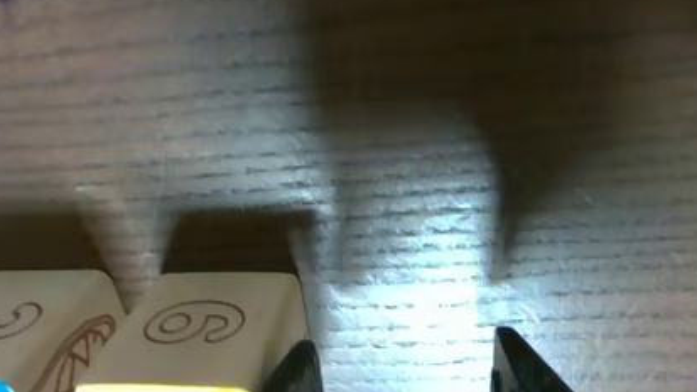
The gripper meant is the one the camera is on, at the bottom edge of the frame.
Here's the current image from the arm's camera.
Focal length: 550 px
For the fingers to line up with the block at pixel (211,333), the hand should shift 3.1 centimeters to the left.
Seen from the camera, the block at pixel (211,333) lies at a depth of 9.5 centimeters.
